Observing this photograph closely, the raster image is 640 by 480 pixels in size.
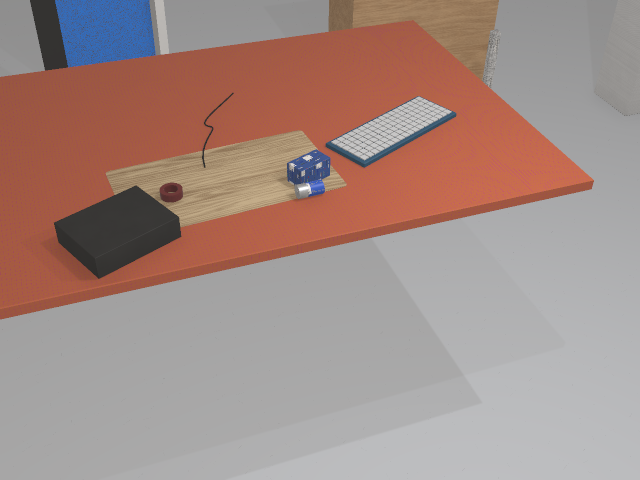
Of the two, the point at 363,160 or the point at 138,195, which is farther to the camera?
the point at 363,160

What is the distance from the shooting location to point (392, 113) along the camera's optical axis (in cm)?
205.6

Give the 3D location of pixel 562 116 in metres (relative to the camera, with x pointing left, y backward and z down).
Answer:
(-1.227, -3.989, -0.625)

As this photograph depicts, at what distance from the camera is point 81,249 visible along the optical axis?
155.2cm

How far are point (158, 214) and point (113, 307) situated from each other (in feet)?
4.291

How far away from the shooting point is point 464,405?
2.516m

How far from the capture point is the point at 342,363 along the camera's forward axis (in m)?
2.647

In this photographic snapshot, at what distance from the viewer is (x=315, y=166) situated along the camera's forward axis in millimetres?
1798

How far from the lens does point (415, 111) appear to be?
81.35 inches

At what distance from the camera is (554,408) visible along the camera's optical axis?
8.245 feet

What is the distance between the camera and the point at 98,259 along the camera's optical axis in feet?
5.006

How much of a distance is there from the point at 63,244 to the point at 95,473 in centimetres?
95.8

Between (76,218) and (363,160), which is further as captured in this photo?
(363,160)

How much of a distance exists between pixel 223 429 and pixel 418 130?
1.105 metres

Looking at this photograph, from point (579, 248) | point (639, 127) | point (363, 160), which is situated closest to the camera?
point (363, 160)

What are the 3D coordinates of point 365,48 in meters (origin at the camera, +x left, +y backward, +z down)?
(-0.138, -2.400, -0.583)

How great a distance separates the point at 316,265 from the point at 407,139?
1.159m

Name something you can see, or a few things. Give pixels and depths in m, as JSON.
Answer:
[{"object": "keyboard", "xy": [390, 131], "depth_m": 1.984}, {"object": "battery", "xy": [309, 189], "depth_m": 1.761}]
